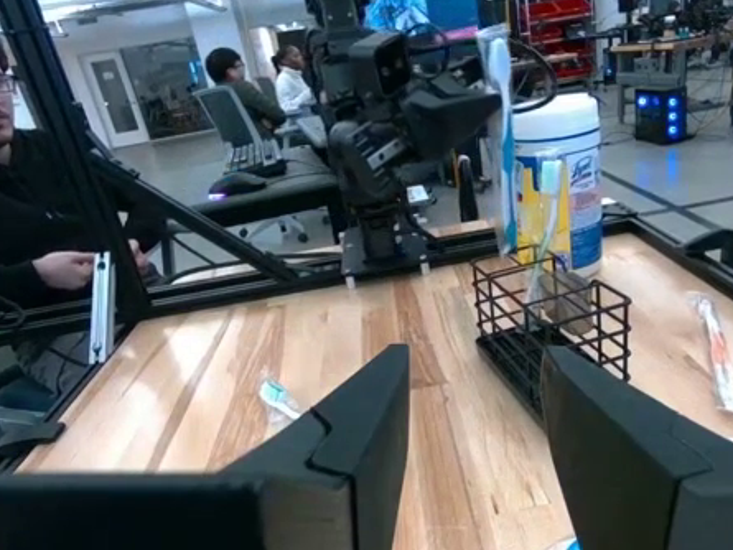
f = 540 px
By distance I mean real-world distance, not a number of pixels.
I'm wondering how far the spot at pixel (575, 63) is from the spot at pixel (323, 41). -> 488 centimeters.
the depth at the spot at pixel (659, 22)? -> 415 centimeters.
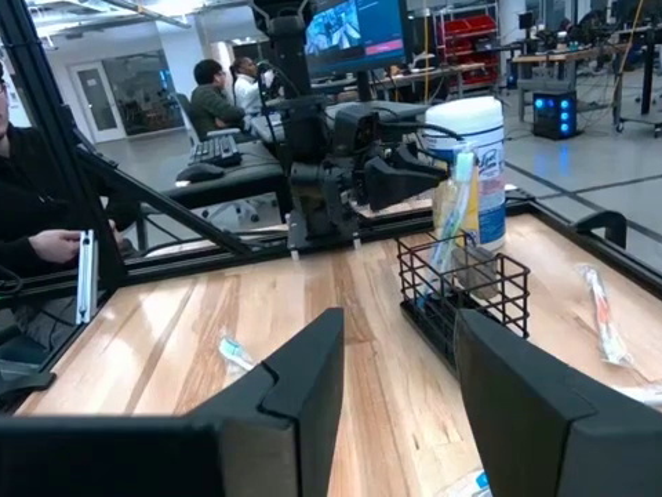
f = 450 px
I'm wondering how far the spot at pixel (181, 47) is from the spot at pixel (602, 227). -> 480 centimeters.
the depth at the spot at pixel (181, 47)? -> 457 centimeters.
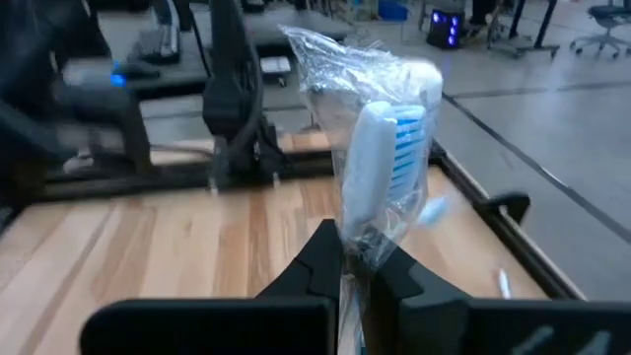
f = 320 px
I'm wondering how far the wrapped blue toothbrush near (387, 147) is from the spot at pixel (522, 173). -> 249 centimeters.
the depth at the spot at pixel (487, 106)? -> 306 centimeters.
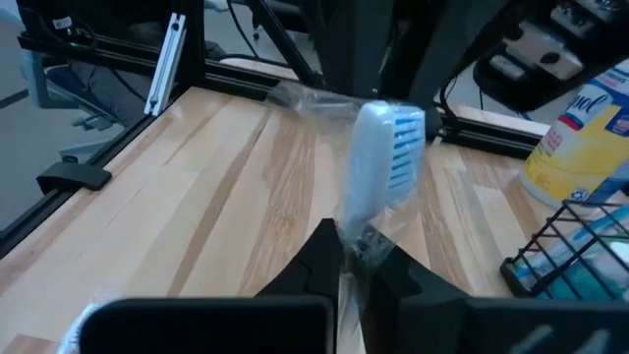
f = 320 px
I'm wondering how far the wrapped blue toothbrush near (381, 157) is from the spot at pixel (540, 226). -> 43 centimeters.
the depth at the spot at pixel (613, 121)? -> 36 centimeters.
